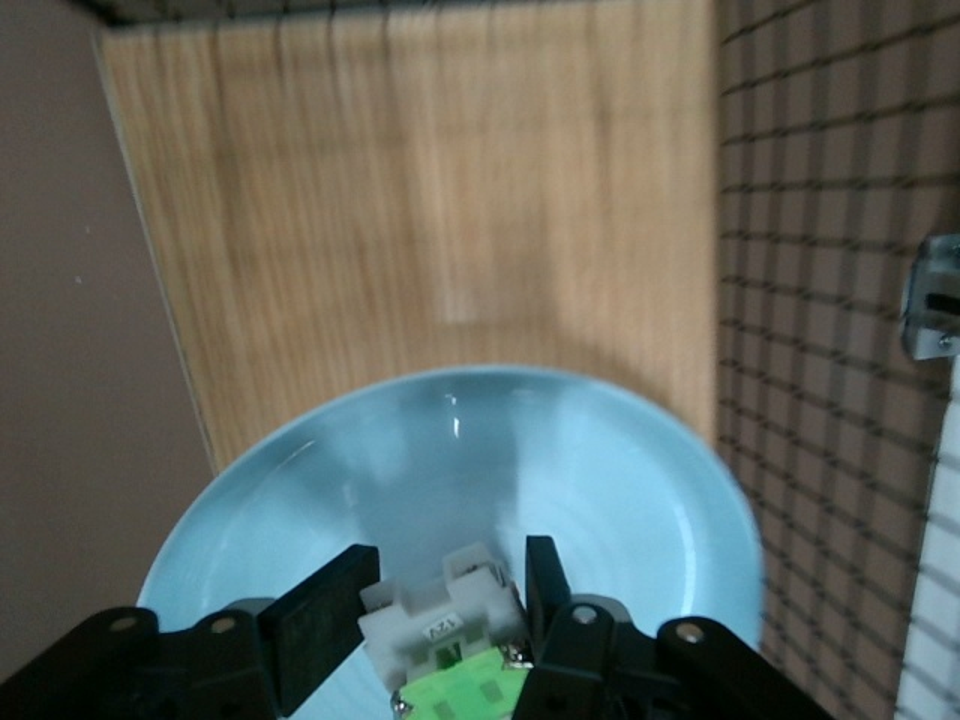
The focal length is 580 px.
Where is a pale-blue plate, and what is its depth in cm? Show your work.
Pixel: (431, 464)
Opposite edges: (201, 495), (747, 509)
Size in pixels = √((747 − 201)² + (509 − 495)²) = 546 px
True size ≈ 14.8 cm
Distance from the camera = focal length × true size / size in pixels = 580 × 14.8 / 546 = 15.7 cm
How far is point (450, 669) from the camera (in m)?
0.13
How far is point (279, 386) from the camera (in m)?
0.15
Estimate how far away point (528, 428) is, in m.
0.16
